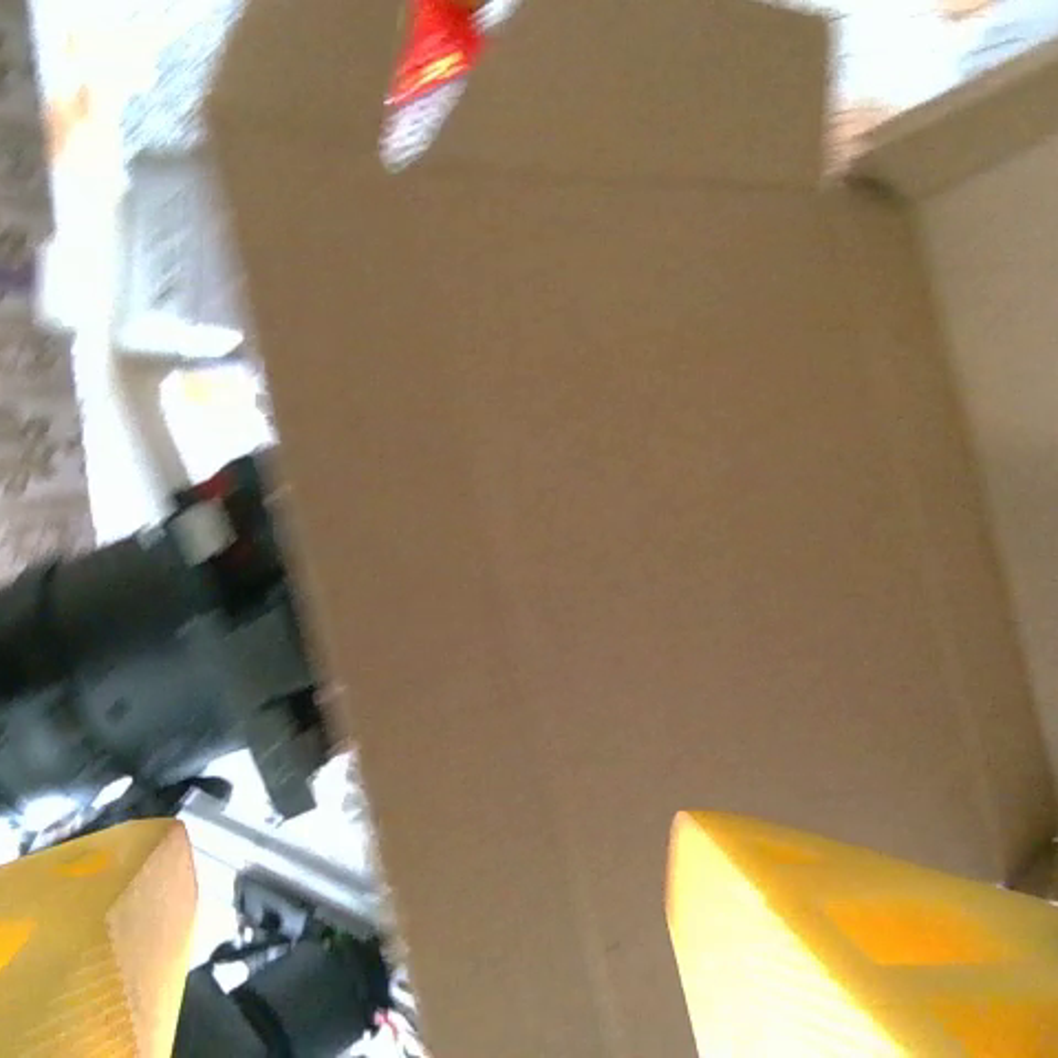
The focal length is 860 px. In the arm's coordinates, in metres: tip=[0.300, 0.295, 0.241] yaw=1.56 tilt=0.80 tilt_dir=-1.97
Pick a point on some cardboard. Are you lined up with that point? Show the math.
Cardboard: at (646, 556)
Where the gripper would land, going straight down: (860, 603)
Offset right in the picture ≈ -0.019 m
Offset up in the picture ≈ 0.019 m
Picture right, in the arm's axes = (cos(yaw), sin(yaw)) = (cos(1.56), sin(1.56)) = (0.011, 1.000)
Picture up, in the arm's axes = (-sin(yaw), cos(yaw)) = (-1.000, 0.011)
Move = offset right × picture right + offset up × picture up = -0.019 × (0.011, 1.000) + 0.019 × (-1.000, 0.011) = (-0.019, -0.019) m
Target = tip + move = (0.300, 0.295) + (-0.019, -0.019) = (0.281, 0.276) m
Distance to move = √((-0.019)² + (-0.019)²) = 0.027 m
Lined up (within 0.02 m)? 0.027 ≥ 0.02, so no
